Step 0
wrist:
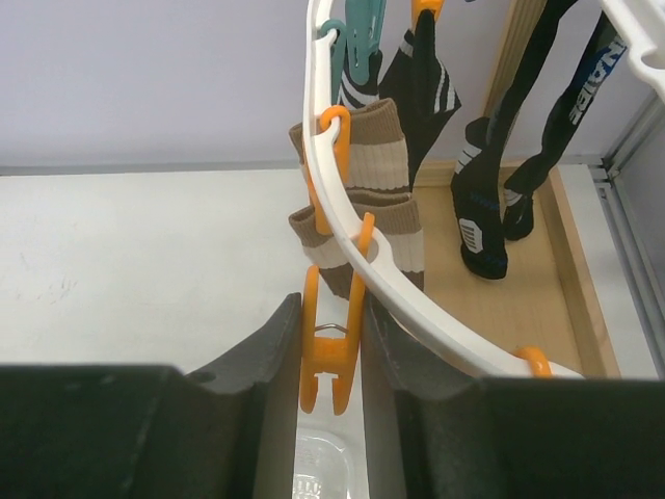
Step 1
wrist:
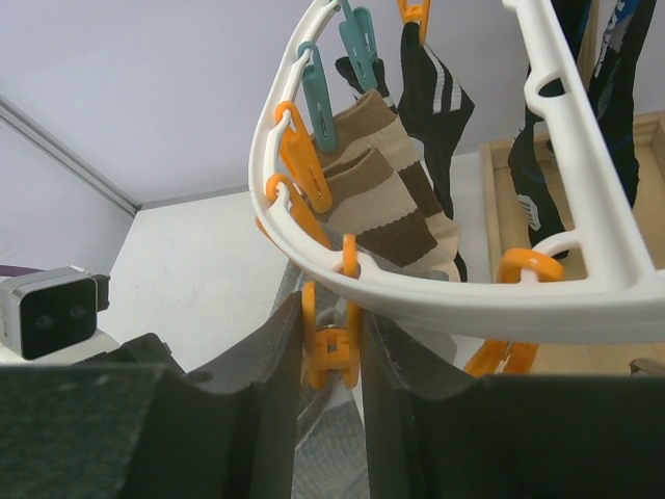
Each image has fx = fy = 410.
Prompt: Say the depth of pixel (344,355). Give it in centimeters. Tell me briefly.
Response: 13.8 cm or so.

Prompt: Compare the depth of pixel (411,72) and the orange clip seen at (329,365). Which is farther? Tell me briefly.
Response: Pixel (411,72), I'd say.

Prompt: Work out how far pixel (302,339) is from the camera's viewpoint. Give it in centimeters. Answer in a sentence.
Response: It's roughly 13.6 cm from the lens.

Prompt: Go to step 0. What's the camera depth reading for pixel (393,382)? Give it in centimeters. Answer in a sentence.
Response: I'd estimate 7.1 cm.

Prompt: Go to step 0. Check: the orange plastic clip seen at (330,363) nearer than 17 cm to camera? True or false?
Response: True

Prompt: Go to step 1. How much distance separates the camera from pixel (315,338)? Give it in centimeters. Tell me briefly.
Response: Looks like 13.8 cm.

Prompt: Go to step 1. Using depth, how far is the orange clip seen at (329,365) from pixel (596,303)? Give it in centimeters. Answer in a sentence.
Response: The distance is about 7.9 cm.

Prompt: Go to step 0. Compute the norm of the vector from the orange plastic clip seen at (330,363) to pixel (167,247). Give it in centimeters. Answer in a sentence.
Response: The distance is about 57.7 cm.

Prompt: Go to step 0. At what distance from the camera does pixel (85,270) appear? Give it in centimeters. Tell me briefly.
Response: Somewhere near 64.1 cm.

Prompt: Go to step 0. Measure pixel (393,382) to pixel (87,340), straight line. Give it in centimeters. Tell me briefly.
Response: About 63.6 cm, straight-line.

